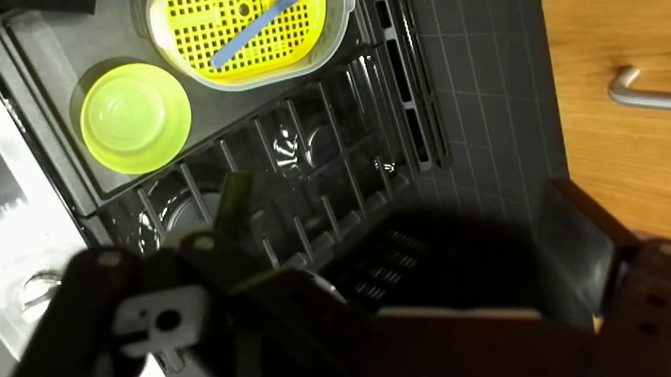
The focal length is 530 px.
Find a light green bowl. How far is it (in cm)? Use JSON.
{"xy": [135, 118], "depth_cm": 60.8}
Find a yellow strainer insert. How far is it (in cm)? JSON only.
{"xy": [193, 35], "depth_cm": 61.2}
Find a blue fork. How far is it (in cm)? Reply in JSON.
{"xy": [257, 28], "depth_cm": 65.7}
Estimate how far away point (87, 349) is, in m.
0.084
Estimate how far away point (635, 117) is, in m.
0.325
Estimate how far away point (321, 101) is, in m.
0.792
